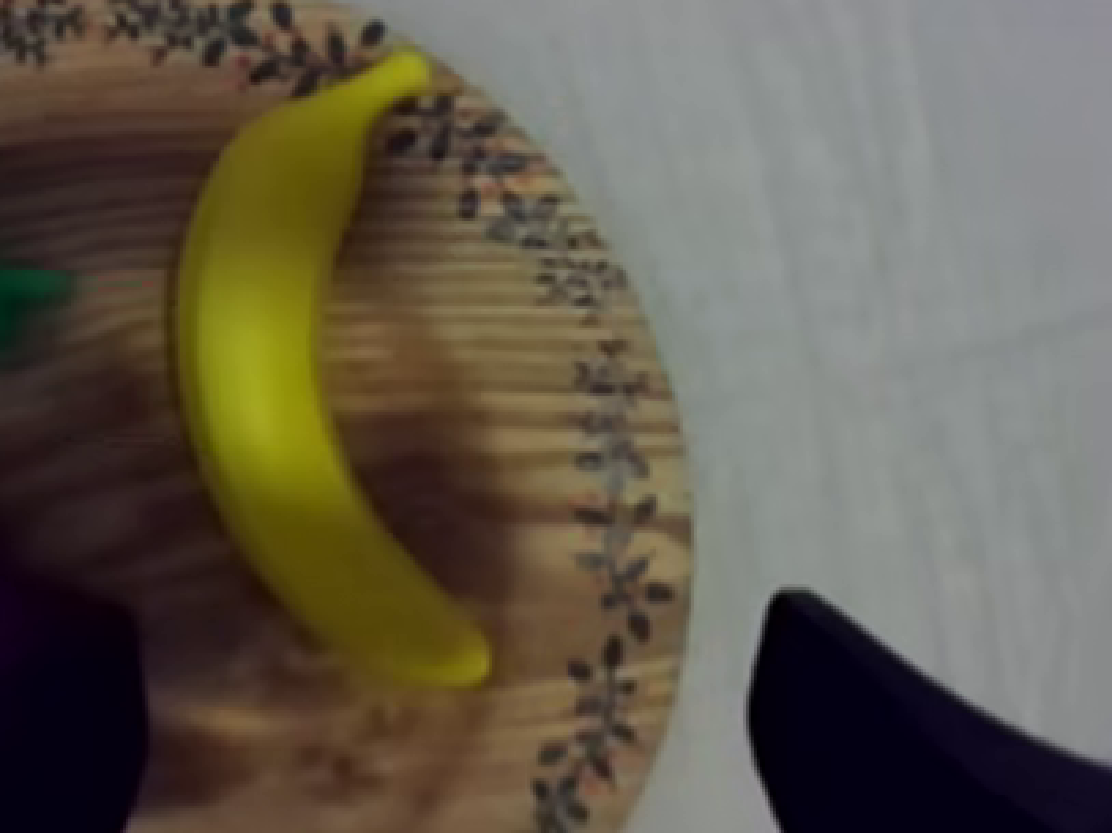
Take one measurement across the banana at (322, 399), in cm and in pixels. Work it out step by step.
Physical size ~ 13.7 cm
Opposite edges: (292, 102), (349, 656)
Size in the image = sqrt((349 - 292)**2 + (656 - 102)**2) = 557 px
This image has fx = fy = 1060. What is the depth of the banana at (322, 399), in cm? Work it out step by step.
Depth = focal length * physical size / size in the image = 1060 * 13.7 / 557 = 26.1 cm
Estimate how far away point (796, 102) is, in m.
0.304
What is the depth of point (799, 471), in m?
0.307
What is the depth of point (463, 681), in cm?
27.0
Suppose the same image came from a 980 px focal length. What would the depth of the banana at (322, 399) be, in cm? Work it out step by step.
Depth = focal length * physical size / size in the image = 980 * 13.7 / 557 = 24.1 cm
